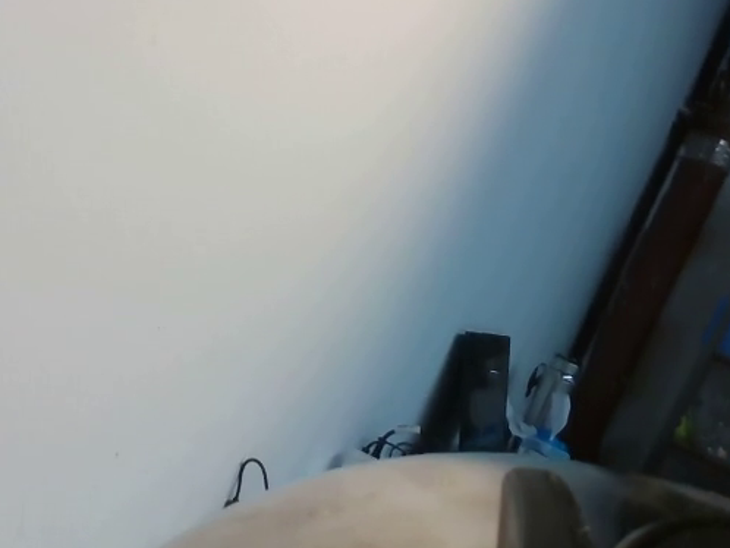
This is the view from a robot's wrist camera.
**Question:** If I'm looking through this camera, how far away is the spot at x=377, y=389?
**Answer:** about 1.154 metres

**Question:** Does the spot at x=355, y=245 or the spot at x=669, y=339 sit farther from the camera?
**Answer:** the spot at x=669, y=339

**Question:** What's farther from the viewpoint: the spot at x=226, y=34 or the spot at x=159, y=424?
**Answer:** the spot at x=159, y=424

**Question:** I want to know how far the spot at x=392, y=189 is from the camera.
**Answer:** about 0.950 metres

**Question:** How far away from the viewer does the spot at x=332, y=223 sit?
**Answer:** about 0.873 metres

